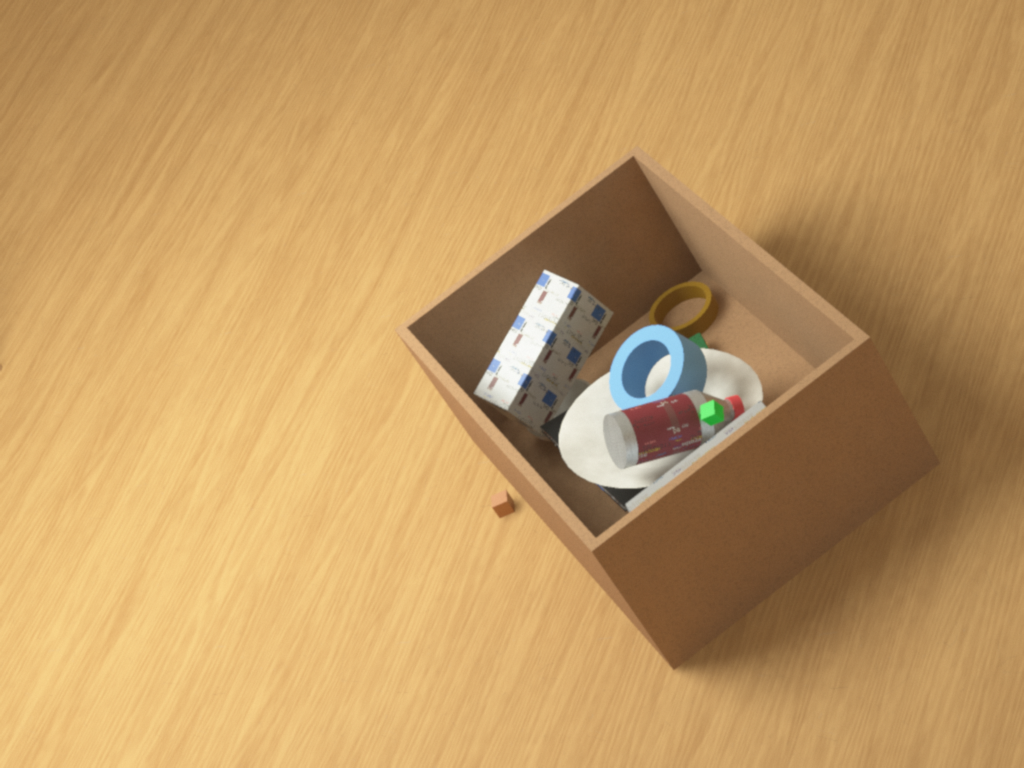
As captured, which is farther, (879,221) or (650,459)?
(879,221)

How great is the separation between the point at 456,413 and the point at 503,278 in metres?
0.188

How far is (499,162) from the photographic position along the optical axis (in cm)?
415.4

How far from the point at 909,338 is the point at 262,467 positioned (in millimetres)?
981

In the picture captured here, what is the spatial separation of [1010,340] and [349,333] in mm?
1083

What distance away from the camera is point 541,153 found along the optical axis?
411.8 centimetres

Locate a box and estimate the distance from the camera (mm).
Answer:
(543, 352), 3524 mm

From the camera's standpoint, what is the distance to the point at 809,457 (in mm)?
3171

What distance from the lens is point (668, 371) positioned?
3.452 m

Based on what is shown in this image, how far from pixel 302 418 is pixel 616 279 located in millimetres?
543

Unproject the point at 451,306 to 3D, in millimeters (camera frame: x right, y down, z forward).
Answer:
(-79, -101, 3588)

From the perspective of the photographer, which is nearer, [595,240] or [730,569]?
[730,569]

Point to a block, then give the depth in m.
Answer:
(502,504), 3.557 m

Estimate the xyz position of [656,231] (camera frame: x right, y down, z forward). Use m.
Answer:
(0.192, -0.203, 3.669)

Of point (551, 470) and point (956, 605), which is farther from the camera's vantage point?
point (551, 470)

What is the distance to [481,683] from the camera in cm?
337.1

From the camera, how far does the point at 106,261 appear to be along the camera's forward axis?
4.501 m

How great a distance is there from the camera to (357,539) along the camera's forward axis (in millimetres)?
3682

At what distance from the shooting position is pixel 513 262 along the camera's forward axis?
3.598m
